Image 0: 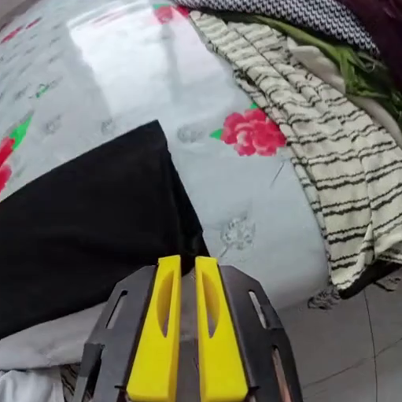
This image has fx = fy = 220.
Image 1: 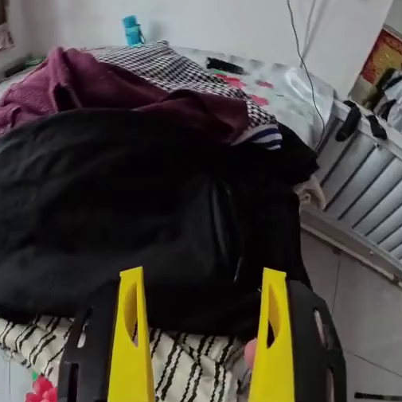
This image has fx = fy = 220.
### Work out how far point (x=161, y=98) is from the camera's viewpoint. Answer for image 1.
Maybe 12.6 inches.

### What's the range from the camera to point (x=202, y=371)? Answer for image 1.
8.1 inches from the camera.

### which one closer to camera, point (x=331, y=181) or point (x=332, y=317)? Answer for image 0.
Point (x=331, y=181) is the nearer one.

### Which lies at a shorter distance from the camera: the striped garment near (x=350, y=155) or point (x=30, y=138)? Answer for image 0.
The striped garment near (x=350, y=155) is closest.

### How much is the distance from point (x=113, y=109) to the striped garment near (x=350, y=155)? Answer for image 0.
13.5 inches or so.

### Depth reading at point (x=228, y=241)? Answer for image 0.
It's about 9.4 inches away.

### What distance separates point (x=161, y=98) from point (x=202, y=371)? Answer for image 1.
It's about 14.6 inches.

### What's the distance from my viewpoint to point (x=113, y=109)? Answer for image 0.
Close to 13.2 inches.

